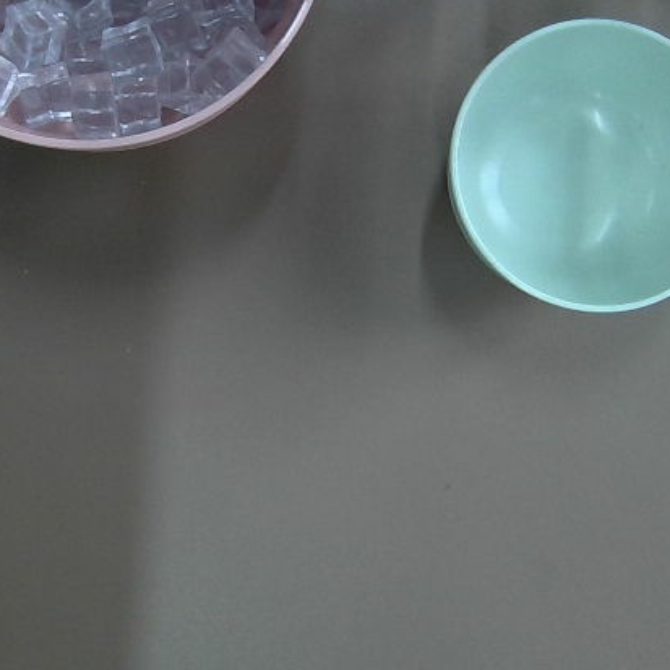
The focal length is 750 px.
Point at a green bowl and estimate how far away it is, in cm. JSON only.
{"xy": [597, 158], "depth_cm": 38.9}
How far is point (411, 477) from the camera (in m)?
0.39
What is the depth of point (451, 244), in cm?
39.4
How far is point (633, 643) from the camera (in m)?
0.39
